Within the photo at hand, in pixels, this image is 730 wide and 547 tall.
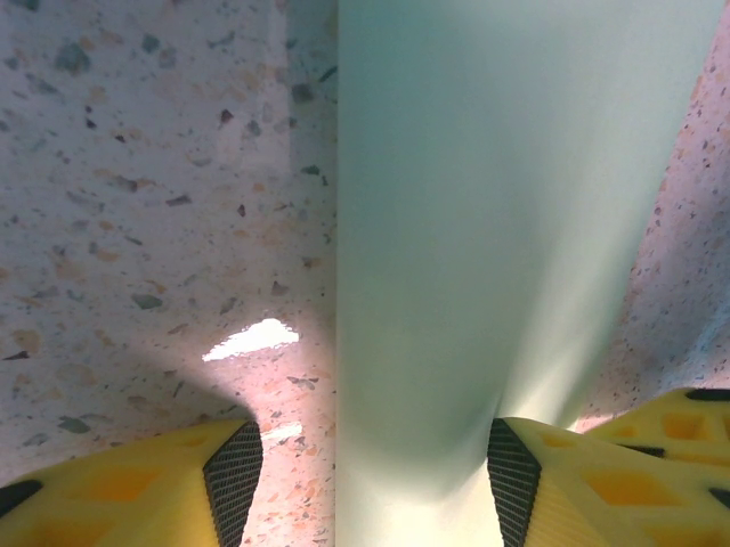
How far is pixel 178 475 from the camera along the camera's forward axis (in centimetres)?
6.5

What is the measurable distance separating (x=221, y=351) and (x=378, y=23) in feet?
0.197

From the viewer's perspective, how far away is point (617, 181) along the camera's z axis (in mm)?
98

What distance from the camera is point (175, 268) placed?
0.230 ft

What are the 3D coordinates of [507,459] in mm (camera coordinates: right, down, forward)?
(28, 37, 86)

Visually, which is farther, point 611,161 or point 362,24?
point 611,161

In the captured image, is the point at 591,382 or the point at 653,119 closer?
the point at 653,119

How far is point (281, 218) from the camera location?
0.240 ft

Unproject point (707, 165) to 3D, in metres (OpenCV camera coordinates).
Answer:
(0.085, -0.027, 0.109)

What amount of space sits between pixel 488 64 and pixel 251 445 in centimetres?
8.5

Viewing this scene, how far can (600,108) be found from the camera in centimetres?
8.7

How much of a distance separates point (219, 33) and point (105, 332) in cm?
4.8

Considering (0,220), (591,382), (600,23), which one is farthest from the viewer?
(591,382)

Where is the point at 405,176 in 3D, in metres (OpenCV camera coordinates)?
(0.007, -0.017, 0.076)

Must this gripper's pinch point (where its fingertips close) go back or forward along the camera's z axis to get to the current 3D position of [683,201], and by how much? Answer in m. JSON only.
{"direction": "forward", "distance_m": 0.019}

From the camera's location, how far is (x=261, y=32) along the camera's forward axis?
2.37 inches

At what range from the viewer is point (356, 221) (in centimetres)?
7.8

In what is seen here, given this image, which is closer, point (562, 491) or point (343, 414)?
point (562, 491)

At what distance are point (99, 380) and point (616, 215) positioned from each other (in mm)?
111

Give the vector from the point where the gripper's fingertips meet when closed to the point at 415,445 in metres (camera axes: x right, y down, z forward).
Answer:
(0.011, 0.006, 0.011)

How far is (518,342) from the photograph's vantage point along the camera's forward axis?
4.08 inches

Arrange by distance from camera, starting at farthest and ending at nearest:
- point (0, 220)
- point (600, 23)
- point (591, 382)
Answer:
point (591, 382) > point (600, 23) > point (0, 220)

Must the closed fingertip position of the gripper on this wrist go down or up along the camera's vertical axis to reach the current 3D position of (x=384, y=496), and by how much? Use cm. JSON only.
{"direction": "down", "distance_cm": 2.1}

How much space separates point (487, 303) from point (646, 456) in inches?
1.51

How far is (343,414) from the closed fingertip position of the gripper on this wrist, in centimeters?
0.8

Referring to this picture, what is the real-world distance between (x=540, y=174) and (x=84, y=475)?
0.093 m

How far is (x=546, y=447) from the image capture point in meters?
0.074
